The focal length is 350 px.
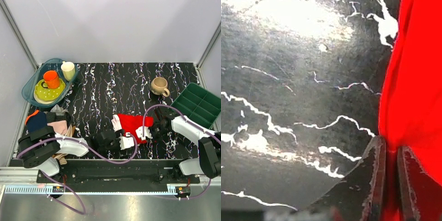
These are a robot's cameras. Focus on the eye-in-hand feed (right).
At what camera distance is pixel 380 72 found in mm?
159

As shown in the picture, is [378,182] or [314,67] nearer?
[378,182]

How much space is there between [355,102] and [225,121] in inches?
2.35

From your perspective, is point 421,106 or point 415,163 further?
point 421,106

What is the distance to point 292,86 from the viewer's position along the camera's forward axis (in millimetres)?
165

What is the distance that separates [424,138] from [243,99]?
0.275 feet

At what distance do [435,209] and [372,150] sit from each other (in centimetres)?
5.6

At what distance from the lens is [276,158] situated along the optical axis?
175 millimetres

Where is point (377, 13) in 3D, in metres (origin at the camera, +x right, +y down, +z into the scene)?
(0.020, -0.042, 0.152)

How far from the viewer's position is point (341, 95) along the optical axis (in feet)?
0.536

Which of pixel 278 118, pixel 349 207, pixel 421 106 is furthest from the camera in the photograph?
pixel 278 118

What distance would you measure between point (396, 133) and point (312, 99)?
4.3 centimetres

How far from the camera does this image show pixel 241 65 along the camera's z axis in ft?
0.542

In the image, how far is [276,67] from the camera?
0.537 ft

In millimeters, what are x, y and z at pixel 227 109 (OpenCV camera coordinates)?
(-46, 0, 171)

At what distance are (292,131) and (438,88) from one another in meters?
0.070

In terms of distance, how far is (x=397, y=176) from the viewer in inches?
4.05

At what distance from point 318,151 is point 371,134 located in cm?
2.6

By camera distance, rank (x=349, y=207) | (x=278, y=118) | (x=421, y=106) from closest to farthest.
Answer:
(x=349, y=207), (x=421, y=106), (x=278, y=118)

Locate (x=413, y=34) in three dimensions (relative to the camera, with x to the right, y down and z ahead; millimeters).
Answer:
(33, -31, 141)

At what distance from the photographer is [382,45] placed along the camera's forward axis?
0.156m

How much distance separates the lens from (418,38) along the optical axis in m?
0.141

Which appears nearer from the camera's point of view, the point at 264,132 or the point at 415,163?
the point at 415,163
